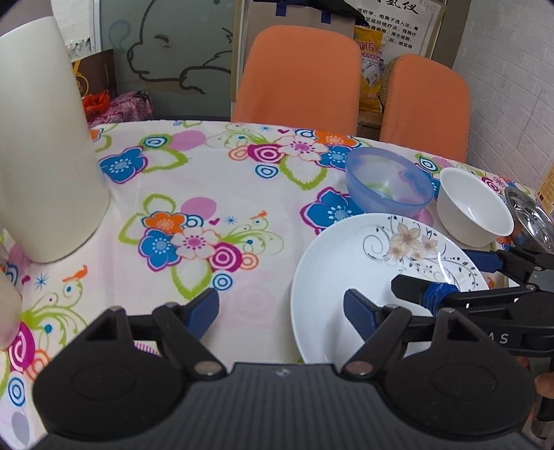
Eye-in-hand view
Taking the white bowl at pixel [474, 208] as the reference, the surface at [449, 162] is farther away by 109 mm.
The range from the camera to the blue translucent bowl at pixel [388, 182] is 278 mm.
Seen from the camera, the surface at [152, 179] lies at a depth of 258 mm.
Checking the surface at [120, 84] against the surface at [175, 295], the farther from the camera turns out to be the surface at [120, 84].
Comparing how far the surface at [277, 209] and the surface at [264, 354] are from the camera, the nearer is the surface at [264, 354].
